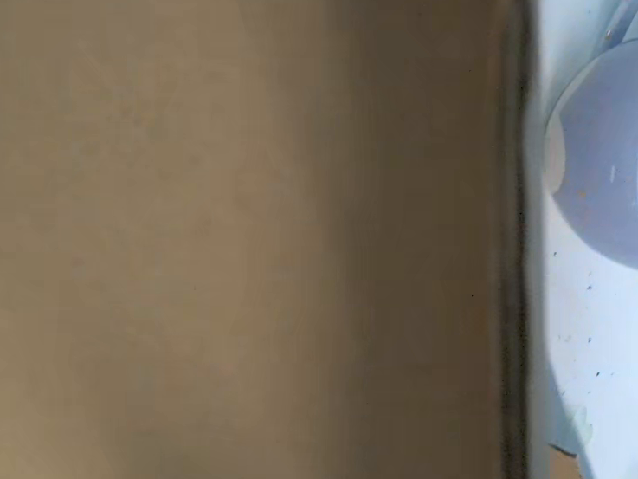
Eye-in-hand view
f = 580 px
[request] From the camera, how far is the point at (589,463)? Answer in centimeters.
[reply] The camera is 37.9 centimeters from the point at (589,463).
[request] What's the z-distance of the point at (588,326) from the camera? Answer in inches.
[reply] That's 14.2 inches.
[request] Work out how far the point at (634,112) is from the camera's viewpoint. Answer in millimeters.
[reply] 243 millimeters.
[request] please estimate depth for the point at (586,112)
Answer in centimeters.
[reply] 27.0 centimeters.
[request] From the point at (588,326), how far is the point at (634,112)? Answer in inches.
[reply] My estimate is 6.5 inches.
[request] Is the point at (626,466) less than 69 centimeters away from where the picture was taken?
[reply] Yes
